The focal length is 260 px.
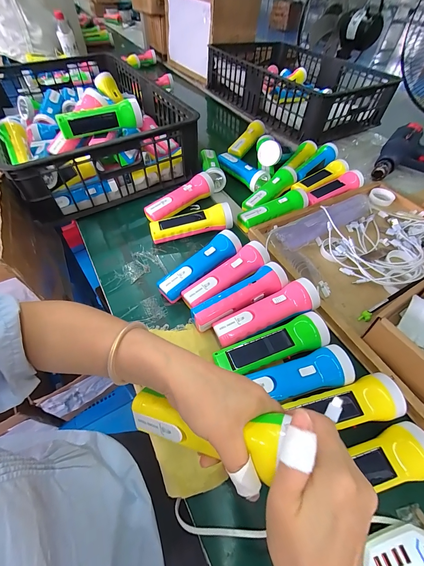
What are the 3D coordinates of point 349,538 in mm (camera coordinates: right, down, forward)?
(85, 157, 157)

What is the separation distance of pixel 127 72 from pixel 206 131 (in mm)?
424

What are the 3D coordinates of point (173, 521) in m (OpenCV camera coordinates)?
(-0.058, 0.356, 0.381)

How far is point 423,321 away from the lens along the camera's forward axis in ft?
1.210

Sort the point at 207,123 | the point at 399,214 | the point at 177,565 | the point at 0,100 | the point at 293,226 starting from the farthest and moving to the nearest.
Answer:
the point at 207,123 > the point at 0,100 > the point at 399,214 > the point at 293,226 > the point at 177,565

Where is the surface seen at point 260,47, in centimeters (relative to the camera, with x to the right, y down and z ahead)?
(19.2, -94.2, 102.0)

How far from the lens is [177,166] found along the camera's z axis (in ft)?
2.005

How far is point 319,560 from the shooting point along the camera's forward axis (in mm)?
152

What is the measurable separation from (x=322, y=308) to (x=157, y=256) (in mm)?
311

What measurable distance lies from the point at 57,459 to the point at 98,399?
0.750 metres

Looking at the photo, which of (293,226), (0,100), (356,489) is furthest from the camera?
(0,100)

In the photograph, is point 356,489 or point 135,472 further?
point 135,472

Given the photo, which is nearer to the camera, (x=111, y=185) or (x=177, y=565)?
(x=177, y=565)

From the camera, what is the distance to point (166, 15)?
1074 mm

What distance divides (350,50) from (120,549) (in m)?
1.652

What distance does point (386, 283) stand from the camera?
1.422ft

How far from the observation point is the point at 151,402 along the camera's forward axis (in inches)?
9.86

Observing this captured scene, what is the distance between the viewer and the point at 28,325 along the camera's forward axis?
10.13 inches

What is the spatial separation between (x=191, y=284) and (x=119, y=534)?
34.3 centimetres

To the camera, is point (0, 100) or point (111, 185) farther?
point (0, 100)

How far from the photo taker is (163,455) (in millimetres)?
310

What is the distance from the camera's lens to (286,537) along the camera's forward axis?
16.1cm

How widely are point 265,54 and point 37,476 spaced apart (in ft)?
4.719
